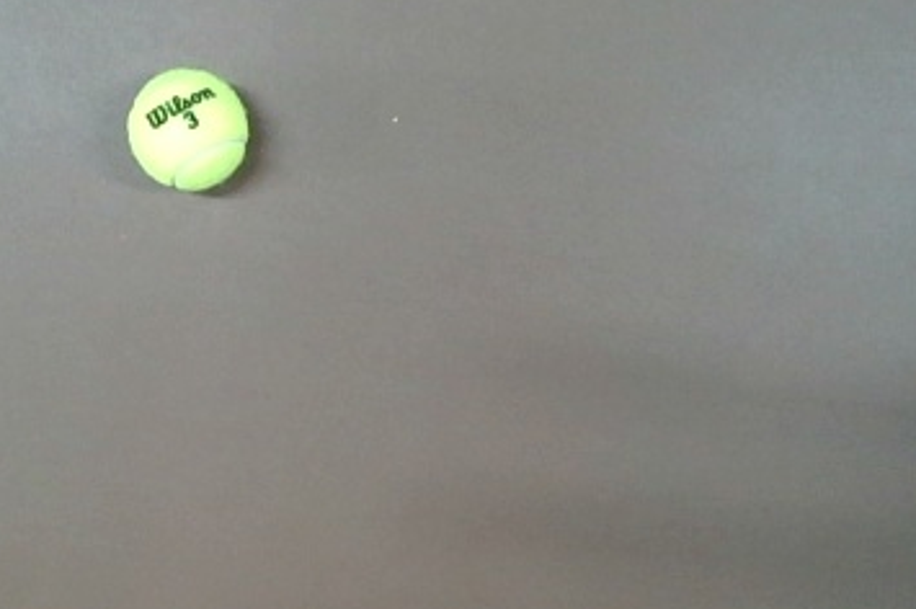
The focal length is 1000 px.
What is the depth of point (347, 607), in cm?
67.6
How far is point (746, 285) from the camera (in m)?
0.62
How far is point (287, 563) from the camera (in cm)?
67.1
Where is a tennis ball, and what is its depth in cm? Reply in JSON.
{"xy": [192, 130], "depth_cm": 55.5}
